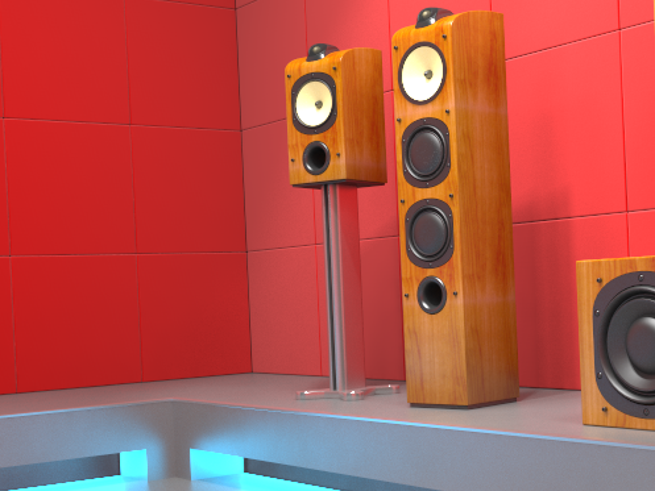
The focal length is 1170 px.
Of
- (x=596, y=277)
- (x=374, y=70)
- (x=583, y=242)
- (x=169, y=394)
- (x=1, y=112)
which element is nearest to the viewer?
(x=596, y=277)

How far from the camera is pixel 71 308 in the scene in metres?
4.37

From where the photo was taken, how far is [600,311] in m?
2.49

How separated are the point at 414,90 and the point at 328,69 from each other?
1.40ft

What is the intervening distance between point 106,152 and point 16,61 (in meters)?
0.46

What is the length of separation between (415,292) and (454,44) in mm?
647

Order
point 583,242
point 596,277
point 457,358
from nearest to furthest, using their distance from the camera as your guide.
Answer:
point 596,277 < point 457,358 < point 583,242

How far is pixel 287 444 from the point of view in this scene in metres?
3.16

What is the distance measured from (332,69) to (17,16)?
1.50 metres

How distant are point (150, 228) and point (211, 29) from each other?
86 cm

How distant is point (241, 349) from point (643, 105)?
2.18m

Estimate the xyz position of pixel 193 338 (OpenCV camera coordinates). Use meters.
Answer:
(-0.54, 0.37, 4.66)

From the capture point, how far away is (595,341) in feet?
8.20

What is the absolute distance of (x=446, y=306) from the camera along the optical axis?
9.85ft

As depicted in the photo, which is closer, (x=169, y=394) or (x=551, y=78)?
(x=551, y=78)

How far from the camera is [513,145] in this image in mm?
3564

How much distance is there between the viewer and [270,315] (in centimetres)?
469

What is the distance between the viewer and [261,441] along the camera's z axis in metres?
3.27

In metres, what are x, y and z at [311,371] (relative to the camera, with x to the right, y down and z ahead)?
(-0.06, 0.48, 4.46)

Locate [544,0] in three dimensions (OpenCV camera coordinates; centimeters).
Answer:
(64, -72, 345)

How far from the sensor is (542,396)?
3.22m

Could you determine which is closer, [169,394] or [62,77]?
[169,394]

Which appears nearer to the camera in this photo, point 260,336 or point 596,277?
point 596,277
